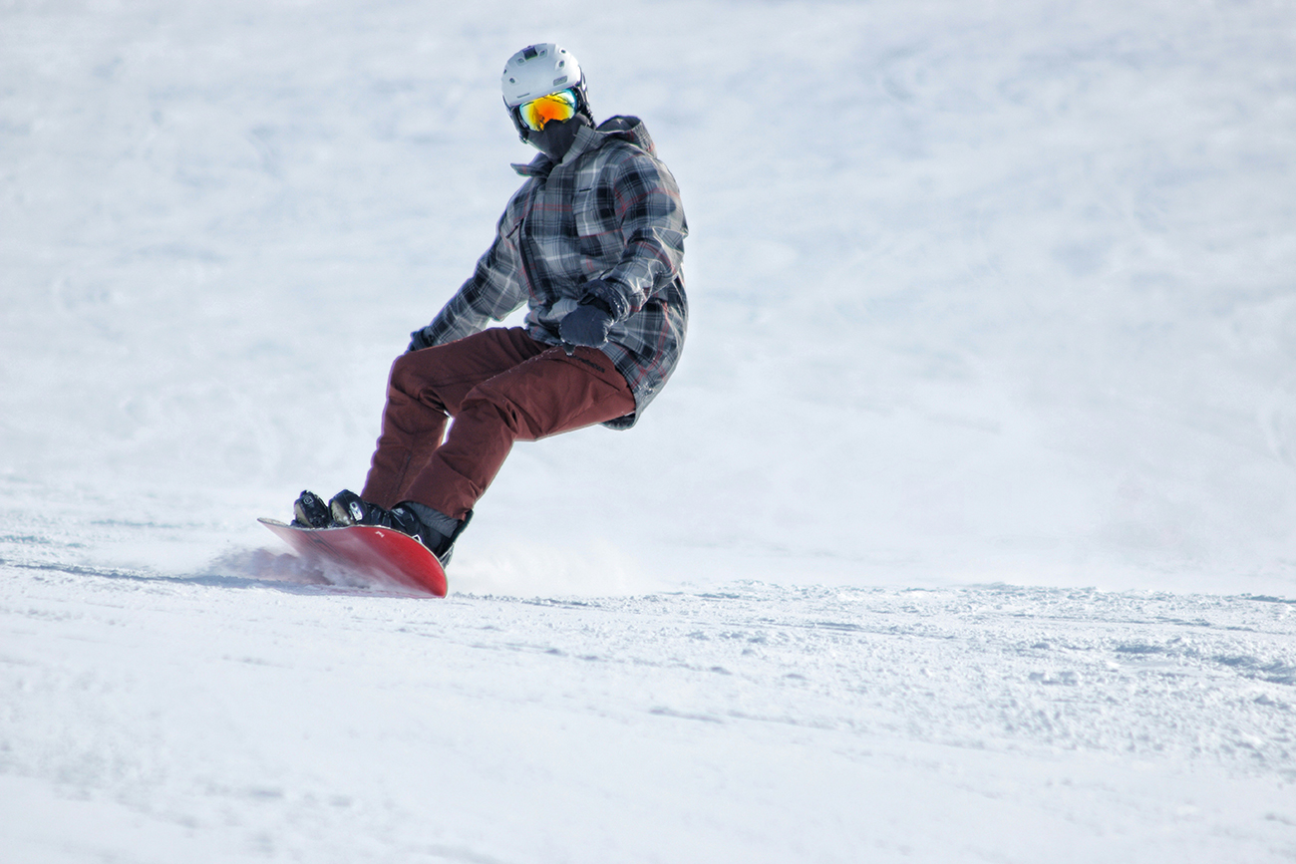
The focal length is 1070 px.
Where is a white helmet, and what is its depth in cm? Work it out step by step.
Position in the image: (540, 74)
Edges: (500, 83), (579, 64)
Size in the image = √((579 − 500)² + (83 − 64)²) = 81 px
True size ≈ 23.2 cm
Depth = focal length × true size ÷ size in the image = 1070 × 23.2 ÷ 81 = 306.5 cm
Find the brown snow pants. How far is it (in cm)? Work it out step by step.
Position in the image: (483, 414)
Edges: (371, 465), (607, 357)
Size in the image = √((607 − 371)² + (465 − 357)²) = 260 px
True size ≈ 70.0 cm
Depth = focal length × true size ÷ size in the image = 1070 × 70.0 ÷ 260 = 288.1 cm
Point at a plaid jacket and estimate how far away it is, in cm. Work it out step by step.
Position in the image: (586, 246)
Edges: (544, 340), (646, 130)
Size in the image = √((646 − 544)² + (340 − 130)²) = 233 px
True size ≈ 66.0 cm
Depth = focal length × true size ÷ size in the image = 1070 × 66.0 ÷ 233 = 303.1 cm
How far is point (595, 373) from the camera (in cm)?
289.6
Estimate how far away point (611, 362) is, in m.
2.921
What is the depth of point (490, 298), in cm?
350.1
